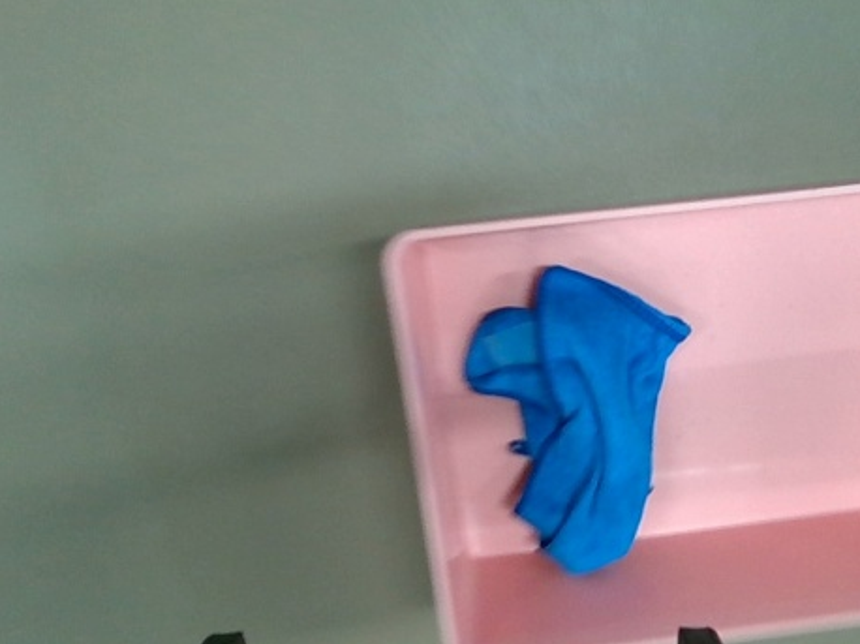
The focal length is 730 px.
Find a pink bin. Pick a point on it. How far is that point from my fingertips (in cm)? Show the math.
Where the fingertips would meet: at (463, 643), depth ~ 16.4 cm
Pink bin: at (808, 564), depth ~ 45.2 cm
Ahead = object depth - fingertip depth = 45.2 - 16.4 = 28.8 cm
Right of the fingertips ~ 19.6 cm
Down from the fingertips ~ 5.6 cm
Total distance = sqrt(ahead**2 + right**2 + down**2) = sqrt(28.8**2 + 19.6**2 + 5.6**2) = 35.3 cm
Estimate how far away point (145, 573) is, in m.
0.472
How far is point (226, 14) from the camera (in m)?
0.374
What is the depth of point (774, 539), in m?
0.477
